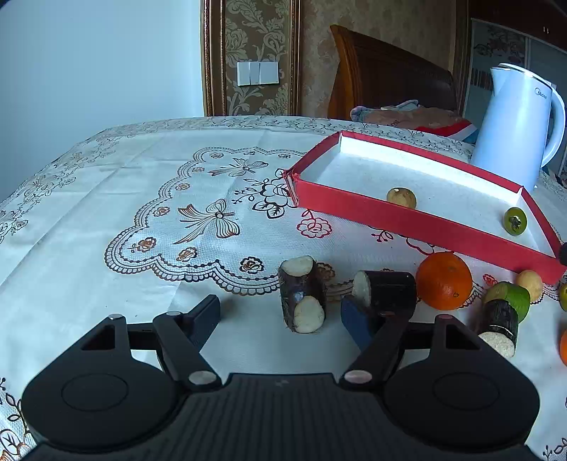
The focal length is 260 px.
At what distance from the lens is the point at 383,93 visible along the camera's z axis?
119.4cm

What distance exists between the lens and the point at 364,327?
0.343 ft

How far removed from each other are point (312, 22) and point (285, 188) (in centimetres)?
106.4

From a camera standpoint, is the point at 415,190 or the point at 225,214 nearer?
the point at 225,214

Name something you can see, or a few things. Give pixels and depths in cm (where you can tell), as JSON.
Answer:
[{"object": "green tomato", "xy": [514, 220]}, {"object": "longan", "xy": [529, 279]}, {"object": "red tray", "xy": [407, 220], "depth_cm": 21.4}, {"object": "orange", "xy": [444, 279], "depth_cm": 15.2}]

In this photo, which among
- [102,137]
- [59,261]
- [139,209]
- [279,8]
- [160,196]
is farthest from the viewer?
[279,8]

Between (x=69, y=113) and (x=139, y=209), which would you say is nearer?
(x=139, y=209)

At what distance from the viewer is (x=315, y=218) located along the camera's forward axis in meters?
0.25

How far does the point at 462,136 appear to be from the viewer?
1.24 meters

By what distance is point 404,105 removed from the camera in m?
1.29

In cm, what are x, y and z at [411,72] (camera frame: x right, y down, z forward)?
(85.1, -106.4, 133.8)

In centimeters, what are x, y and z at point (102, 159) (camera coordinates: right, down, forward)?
(-32.7, -14.0, 39.2)

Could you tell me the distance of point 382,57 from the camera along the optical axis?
1.13 meters

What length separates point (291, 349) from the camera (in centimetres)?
14.3

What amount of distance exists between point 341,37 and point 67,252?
1.28 m

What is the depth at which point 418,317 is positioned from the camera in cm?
15.9

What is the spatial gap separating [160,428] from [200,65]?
914 millimetres

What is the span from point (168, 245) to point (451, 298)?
222mm
